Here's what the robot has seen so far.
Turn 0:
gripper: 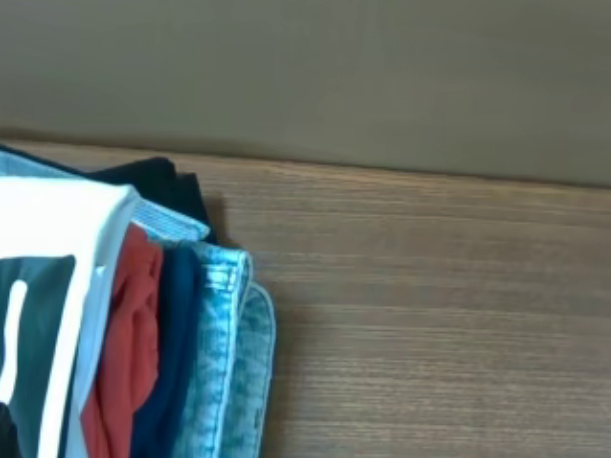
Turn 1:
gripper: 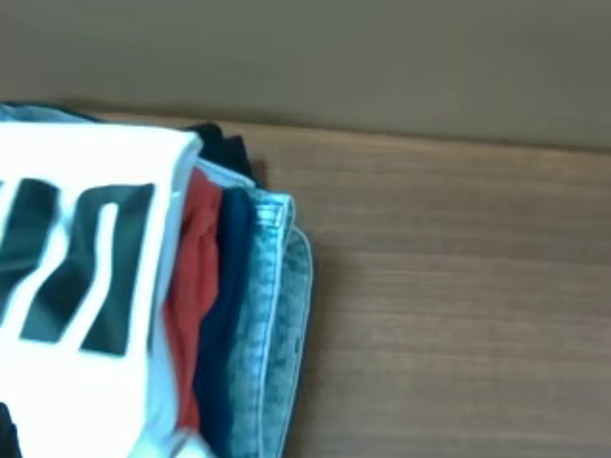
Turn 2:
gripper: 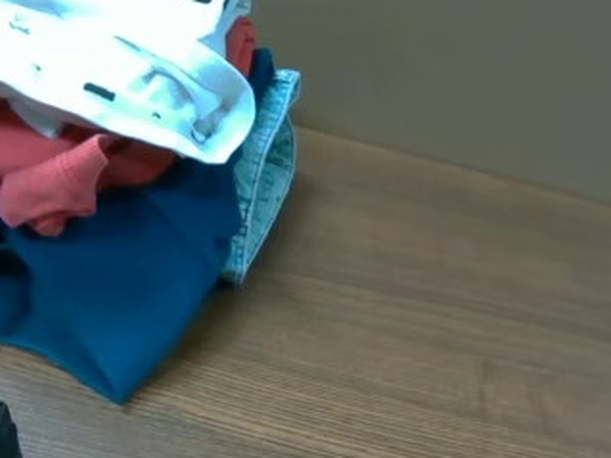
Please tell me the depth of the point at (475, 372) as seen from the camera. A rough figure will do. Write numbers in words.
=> thirty-seven centimetres
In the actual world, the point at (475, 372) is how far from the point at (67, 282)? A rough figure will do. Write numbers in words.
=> twenty-three centimetres
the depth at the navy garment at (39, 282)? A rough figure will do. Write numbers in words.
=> thirty-one centimetres
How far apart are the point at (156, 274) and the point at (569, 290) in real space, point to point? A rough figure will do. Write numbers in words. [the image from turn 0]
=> twenty-seven centimetres
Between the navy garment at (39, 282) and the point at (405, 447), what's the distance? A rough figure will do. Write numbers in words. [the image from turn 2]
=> twenty centimetres
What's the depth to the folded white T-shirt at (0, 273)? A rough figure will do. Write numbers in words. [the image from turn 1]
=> twenty-nine centimetres
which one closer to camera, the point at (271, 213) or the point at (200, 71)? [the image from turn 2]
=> the point at (200, 71)
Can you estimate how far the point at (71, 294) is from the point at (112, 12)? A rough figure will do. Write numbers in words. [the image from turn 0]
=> seventeen centimetres
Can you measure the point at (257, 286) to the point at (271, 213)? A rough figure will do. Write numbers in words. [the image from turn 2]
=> seven centimetres
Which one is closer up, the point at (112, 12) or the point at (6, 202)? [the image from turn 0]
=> the point at (6, 202)
